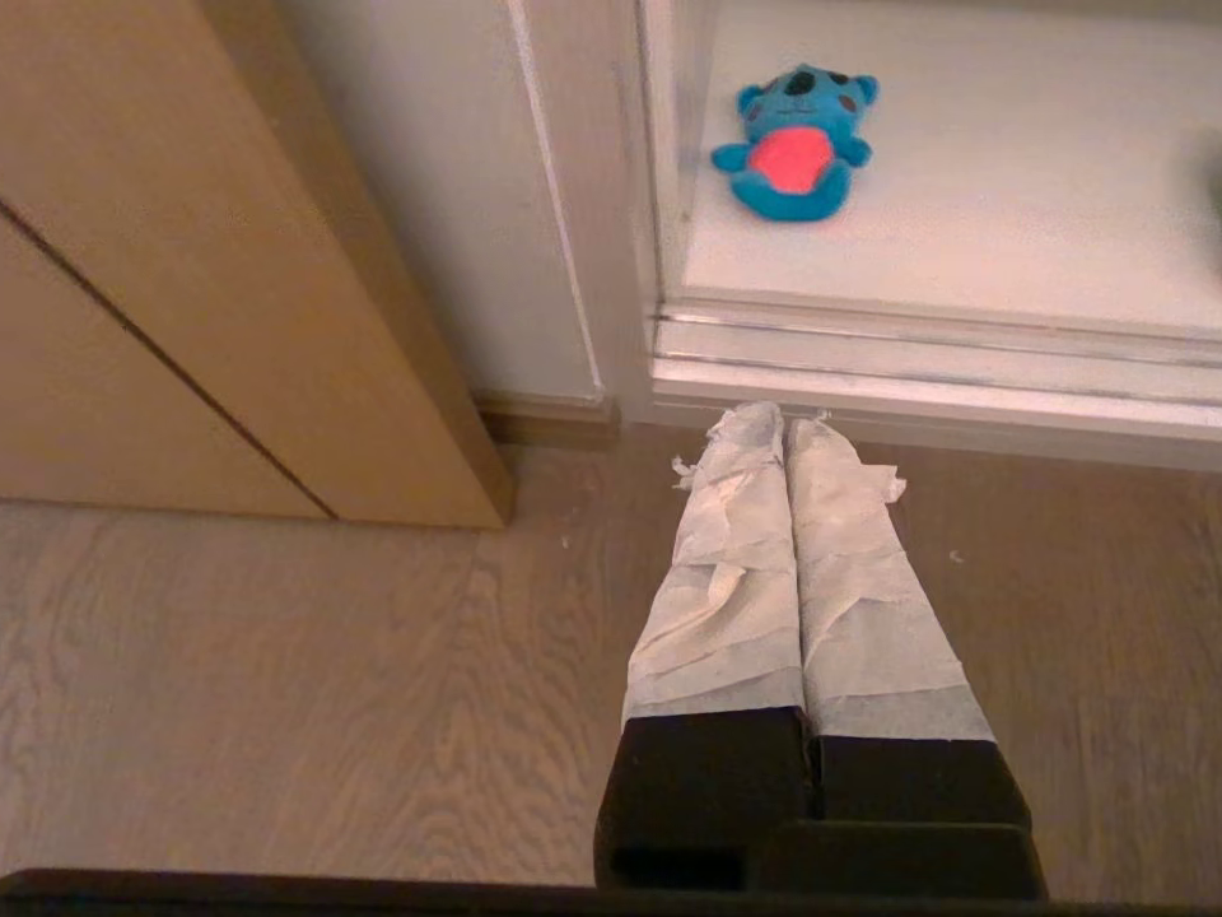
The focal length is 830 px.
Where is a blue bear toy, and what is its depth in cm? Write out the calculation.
Location: (801, 154)
Edges: (779, 219), (807, 65)
Size in the image = √((807 - 779)² + (219 - 65)²) = 157 px
Real size ≈ 15.1 cm
Distance = focal length × real size / size in the image = 830 × 15.1 / 157 = 79.8 cm
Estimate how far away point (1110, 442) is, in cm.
75.0
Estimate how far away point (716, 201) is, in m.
0.80
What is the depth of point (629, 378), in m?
0.72
